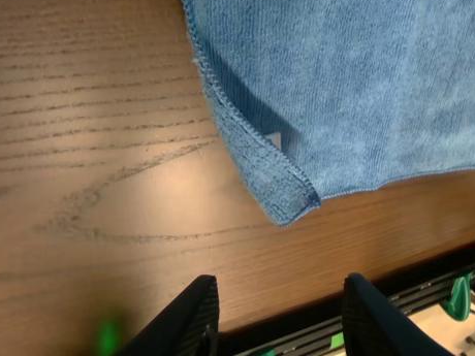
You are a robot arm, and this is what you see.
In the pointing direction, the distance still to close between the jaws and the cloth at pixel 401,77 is 14.9 centimeters.
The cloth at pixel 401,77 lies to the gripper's right.
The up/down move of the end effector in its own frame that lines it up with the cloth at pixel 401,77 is 3.1 centimeters up.
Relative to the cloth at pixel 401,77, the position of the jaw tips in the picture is lower.
